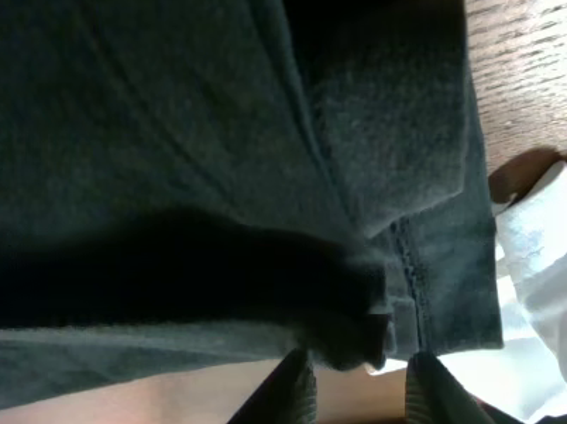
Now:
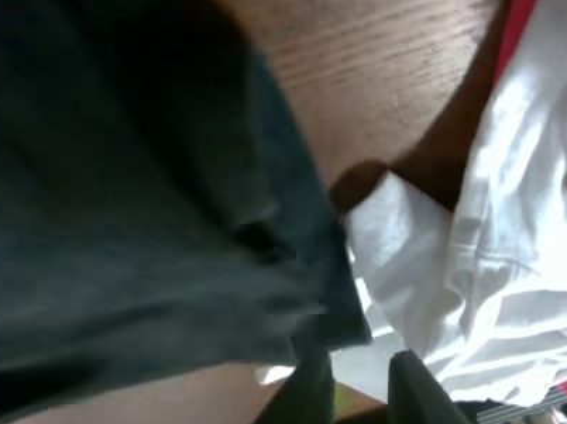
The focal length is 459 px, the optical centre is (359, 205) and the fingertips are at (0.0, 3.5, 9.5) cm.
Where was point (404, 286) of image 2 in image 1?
[563, 295]
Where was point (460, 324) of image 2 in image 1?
out of view
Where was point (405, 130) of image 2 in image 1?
out of view
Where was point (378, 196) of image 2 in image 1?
[547, 189]
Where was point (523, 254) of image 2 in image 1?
out of view
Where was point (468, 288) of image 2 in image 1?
out of view
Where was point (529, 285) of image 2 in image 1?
out of view
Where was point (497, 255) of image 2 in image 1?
out of view
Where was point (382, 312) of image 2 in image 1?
[532, 320]
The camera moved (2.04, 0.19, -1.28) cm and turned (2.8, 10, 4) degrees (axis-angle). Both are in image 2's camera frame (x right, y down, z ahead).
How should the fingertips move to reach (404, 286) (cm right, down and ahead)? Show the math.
Same point in image 1: (563, 295)
Lens distortion: small
With the camera's turn undone = (563, 295) rotated by (-2.8, -10, -4) degrees = (481, 301)
Parallax in x = 481 - 404 = 77 px
Pixels from centre = 481 - 359 = 122 px
Depth = (focal length * move right - pixels from centre * move ahead) / parallax = (459 * 2.04 - 122 * (-1.28)) / 77 = (936.36 - (-156.16)) / 77 = 1092.52 / 77 = 14.2 cm
Right of the camera = (x - centre x) * depth / focal length = (404 - 359) * 14.2 / 459 = 1.4 cm
Down from the camera = (y - centre y) * depth / focal length = (286 - 205) * 14.2 / 459 = 2.5 cm
Offset = (right, down, depth) - fingertips = (1.4, 2.5, 14.2) - (0.0, 3.5, 9.5) = (1.4, -1.0, 4.7) cm
Between the fingers? no
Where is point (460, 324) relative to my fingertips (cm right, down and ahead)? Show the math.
Same point in image 1: out of view, so can't triangulate
Estimated depth ~ 13.5 cm
Right of the camera = (x - centre x) * depth / focal length = (460 - 359) * 13.5 / 459 = 3.0 cm
Down from the camera = (y - centre y) * depth / focal length = (324 - 205) * 13.5 / 459 = 3.5 cm
Offset = (right, down, depth) - fingertips = (3.0, 3.5, 13.5) - (0.0, 3.5, 9.5) = (3.0, 0.0, 4.0) cm
Between the fingers? no
